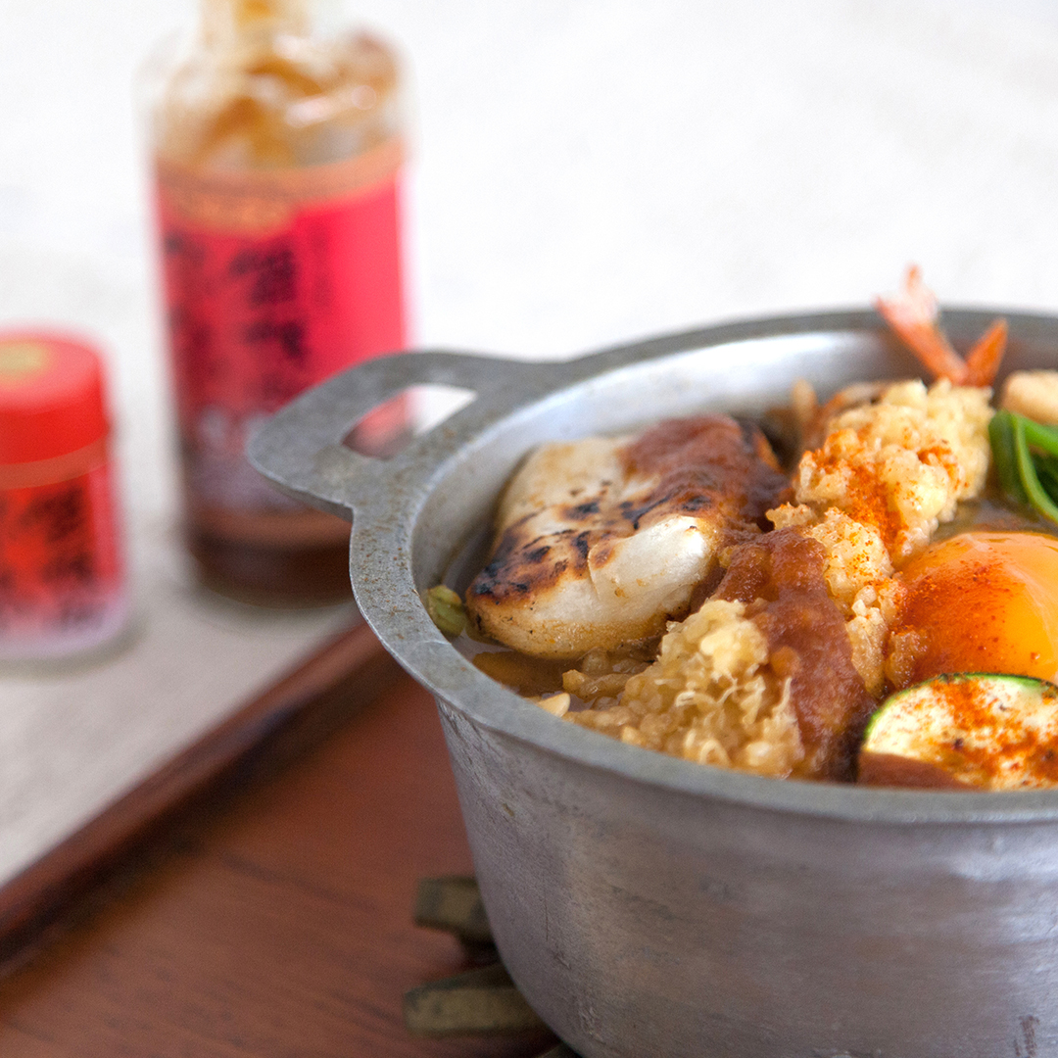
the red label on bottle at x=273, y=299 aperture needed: 5.5 cm.
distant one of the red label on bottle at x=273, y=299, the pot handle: The red label on bottle.
